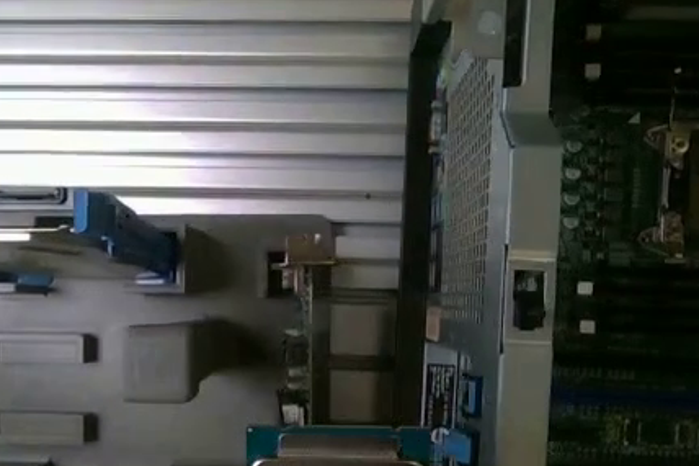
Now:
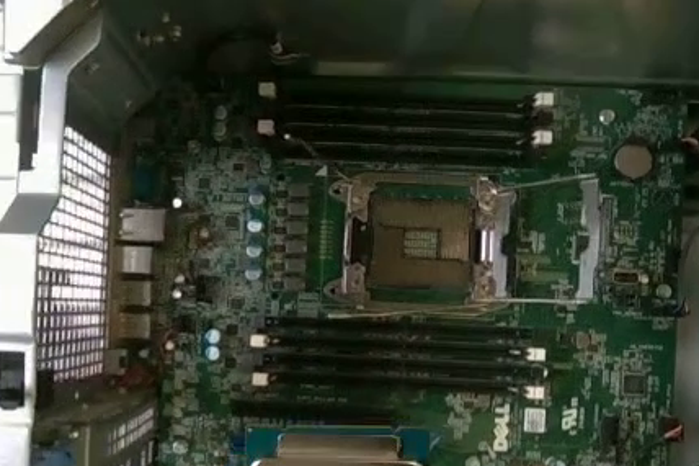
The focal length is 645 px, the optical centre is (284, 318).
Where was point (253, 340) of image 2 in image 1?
[581, 288]
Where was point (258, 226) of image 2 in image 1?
[578, 174]
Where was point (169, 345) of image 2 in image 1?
hidden
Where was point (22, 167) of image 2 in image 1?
[505, 84]
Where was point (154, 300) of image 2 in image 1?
hidden
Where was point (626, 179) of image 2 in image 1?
out of view
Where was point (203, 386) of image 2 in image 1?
hidden
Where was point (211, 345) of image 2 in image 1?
hidden
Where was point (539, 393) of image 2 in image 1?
out of view
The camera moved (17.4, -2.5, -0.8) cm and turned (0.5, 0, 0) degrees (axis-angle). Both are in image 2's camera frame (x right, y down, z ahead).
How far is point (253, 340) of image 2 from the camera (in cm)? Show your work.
Same point in image 1: (581, 288)
Lens distortion: small
With the camera's turn undone = (581, 288) rotated by (-0.5, 0, 0) degrees = (581, 294)
Parallax in x = 581 − 253 = 328 px
Pixels from centre = 581 − 284 = 297 px
Depth = (focal length × move right − pixels from centre × move ahead) / parallax = (645 × 17.4 − 297 × (-0.8)) / 328 = (11223 − (-237.6)) / 328 = 11460.6 / 328 = 34.9 cm
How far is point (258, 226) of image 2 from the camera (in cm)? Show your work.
Same point in image 1: (578, 174)
Lens distortion: small
With the camera's turn undone = (578, 174) rotated by (-0.5, 0, 0) degrees = (577, 180)
Parallax in x = 577 − 258 = 319 px
Pixels from centre = 577 − 284 = 293 px
Depth = (focal length × move right − pixels from centre × move ahead) / parallax = (645 × 17.4 − 293 × (-0.8)) / 319 = (11223 − (-234.4)) / 319 = 11457.4 / 319 = 35.9 cm
